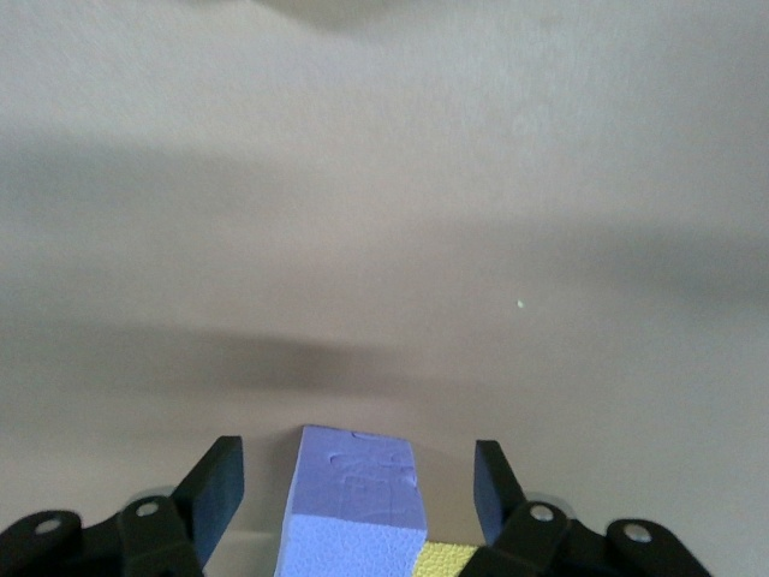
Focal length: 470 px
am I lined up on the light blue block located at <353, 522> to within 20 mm no
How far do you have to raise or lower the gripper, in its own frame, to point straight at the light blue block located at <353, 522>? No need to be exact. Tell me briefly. Shift 0.03 m down.
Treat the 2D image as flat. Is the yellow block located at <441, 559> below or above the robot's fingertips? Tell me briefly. In the 2D image, the yellow block located at <441, 559> is below the robot's fingertips.
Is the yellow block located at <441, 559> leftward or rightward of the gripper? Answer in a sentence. Relative to my fingers, the yellow block located at <441, 559> is on my right.
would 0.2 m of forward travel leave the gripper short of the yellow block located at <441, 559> no
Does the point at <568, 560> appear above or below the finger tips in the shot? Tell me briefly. In the shot, the point at <568, 560> is below the finger tips.
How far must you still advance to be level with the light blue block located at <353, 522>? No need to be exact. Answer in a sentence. Ignoring sideways offset, the light blue block located at <353, 522> is ahead of the fingertips along the approach axis by 0.02 m.
